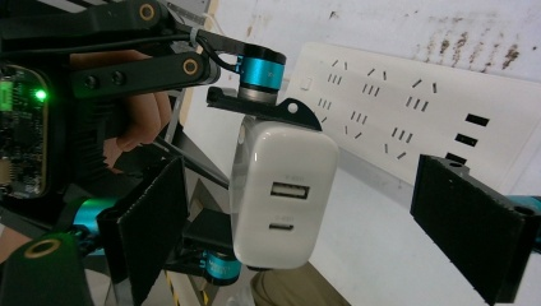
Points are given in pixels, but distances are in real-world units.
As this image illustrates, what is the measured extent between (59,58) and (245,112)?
58 millimetres

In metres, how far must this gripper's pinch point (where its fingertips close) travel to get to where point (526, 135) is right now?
0.147

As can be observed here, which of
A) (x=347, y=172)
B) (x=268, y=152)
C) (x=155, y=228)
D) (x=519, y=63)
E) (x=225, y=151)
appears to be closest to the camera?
(x=268, y=152)

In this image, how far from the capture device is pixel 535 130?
156mm

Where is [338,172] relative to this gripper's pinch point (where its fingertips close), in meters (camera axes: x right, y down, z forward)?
(0.062, 0.014, 0.174)

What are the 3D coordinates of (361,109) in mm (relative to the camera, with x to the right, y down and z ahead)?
(80, -38, 241)

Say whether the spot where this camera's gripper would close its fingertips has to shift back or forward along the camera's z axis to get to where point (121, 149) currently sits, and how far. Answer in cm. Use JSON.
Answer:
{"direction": "forward", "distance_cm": 4.8}

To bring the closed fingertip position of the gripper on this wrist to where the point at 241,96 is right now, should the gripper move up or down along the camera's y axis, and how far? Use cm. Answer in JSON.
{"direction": "up", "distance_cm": 2.3}

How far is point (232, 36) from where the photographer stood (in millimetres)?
472

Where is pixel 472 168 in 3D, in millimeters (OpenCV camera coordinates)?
(130, 11, 176)

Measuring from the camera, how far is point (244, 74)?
79 millimetres

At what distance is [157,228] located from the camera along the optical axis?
0.095 m

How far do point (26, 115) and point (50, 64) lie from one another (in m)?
0.016

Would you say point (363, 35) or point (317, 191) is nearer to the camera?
point (317, 191)

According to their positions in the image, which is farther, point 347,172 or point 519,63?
point 347,172

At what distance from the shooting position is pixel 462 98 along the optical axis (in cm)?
18.4

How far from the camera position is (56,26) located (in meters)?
0.075

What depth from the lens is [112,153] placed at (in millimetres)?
154

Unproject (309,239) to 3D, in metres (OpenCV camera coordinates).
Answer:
(0.011, 0.024, 0.076)

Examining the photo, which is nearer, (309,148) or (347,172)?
(309,148)

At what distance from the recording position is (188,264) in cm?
12.3

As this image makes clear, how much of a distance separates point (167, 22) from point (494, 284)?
0.123m

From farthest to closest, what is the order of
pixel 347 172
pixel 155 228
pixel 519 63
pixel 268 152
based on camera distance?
pixel 347 172, pixel 519 63, pixel 155 228, pixel 268 152

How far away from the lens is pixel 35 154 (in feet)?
0.262

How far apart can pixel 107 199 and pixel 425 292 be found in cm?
23.3

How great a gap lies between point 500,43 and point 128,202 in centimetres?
25.2

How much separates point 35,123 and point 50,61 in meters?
0.018
